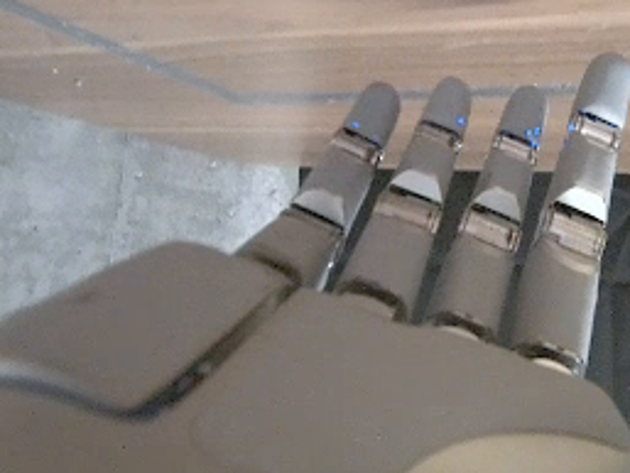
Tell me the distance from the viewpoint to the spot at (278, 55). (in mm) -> 305 mm.
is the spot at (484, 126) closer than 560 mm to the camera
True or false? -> True.
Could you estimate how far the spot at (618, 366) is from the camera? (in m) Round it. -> 0.48 m.
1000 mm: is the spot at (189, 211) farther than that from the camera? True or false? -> False.
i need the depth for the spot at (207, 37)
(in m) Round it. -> 0.30 m.
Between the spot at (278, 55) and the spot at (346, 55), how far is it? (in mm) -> 39 mm.
